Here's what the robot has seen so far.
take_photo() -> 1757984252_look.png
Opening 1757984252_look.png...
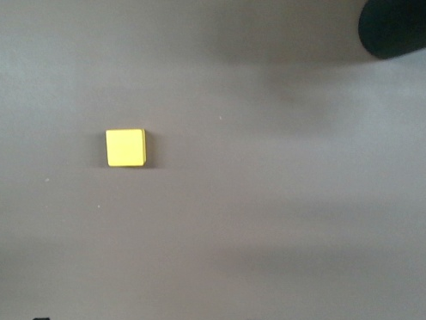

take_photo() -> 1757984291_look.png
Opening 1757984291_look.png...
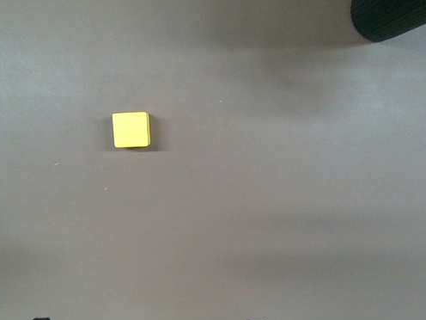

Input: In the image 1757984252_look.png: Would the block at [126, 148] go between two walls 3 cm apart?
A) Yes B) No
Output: B
